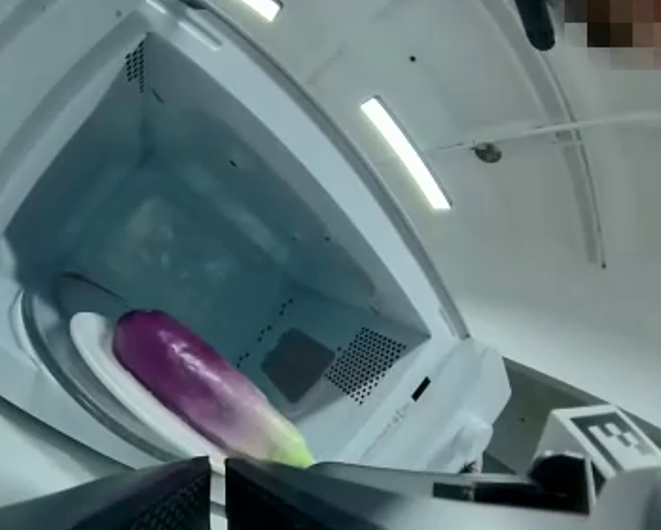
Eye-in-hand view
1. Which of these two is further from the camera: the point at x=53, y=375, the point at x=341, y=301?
the point at x=341, y=301
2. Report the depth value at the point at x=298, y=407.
26.1 centimeters
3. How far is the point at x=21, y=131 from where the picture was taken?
7.2 centimeters
